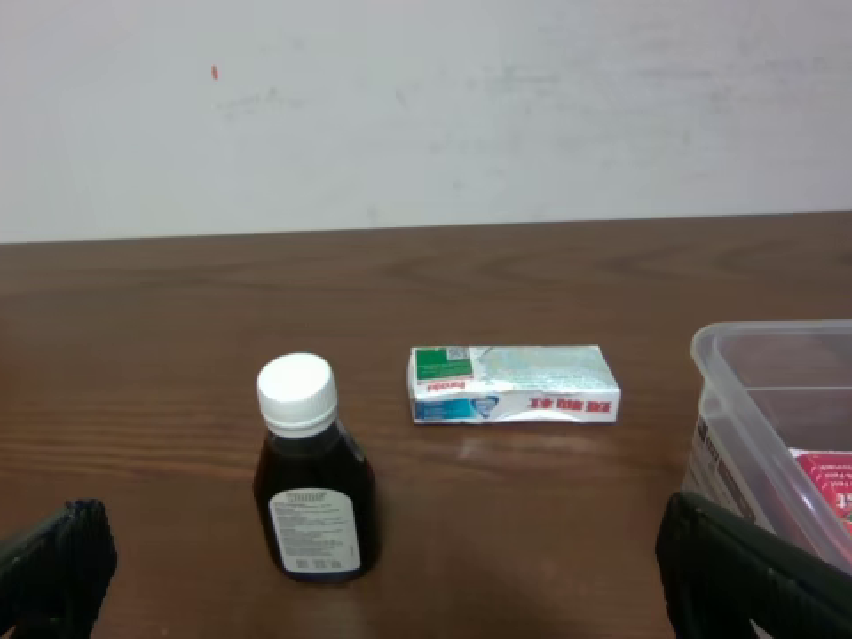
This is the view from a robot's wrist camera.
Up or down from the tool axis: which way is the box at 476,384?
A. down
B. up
A.
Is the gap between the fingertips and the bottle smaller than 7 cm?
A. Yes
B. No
B.
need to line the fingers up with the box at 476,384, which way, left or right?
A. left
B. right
B.
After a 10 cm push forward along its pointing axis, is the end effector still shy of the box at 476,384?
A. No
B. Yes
B.
